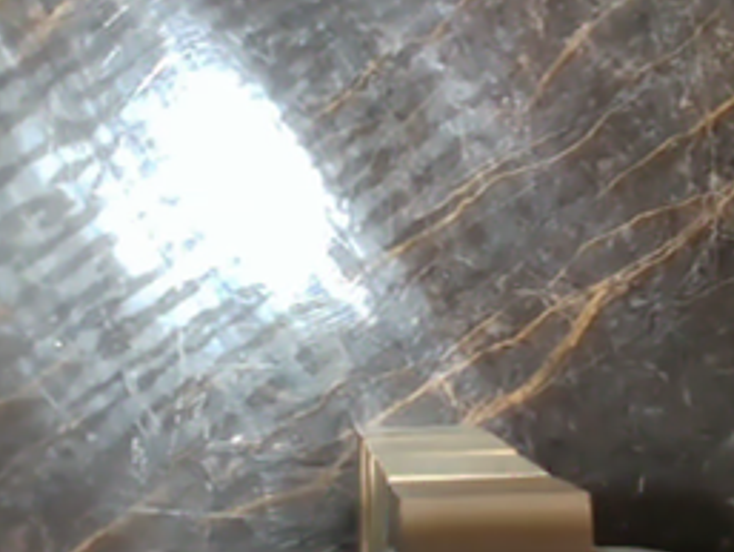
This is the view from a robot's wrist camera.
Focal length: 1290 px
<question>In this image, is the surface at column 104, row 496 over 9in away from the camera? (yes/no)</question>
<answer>yes</answer>
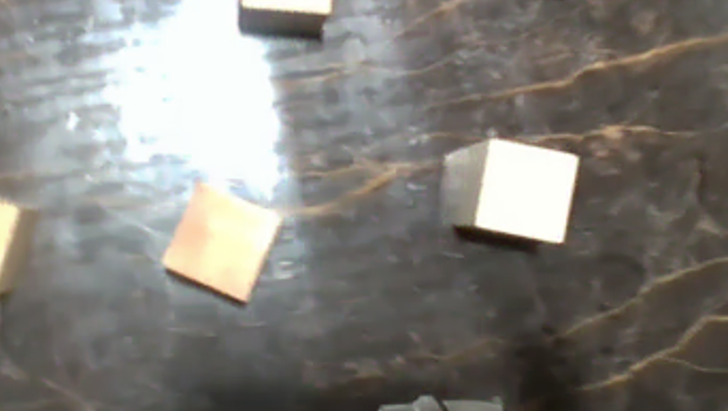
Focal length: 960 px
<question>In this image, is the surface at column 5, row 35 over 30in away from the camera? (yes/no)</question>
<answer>no</answer>
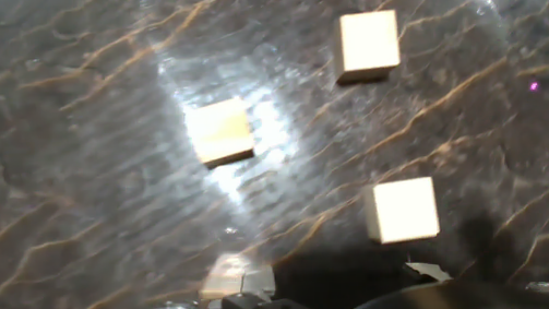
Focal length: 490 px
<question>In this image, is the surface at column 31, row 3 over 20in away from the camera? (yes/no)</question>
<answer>no</answer>
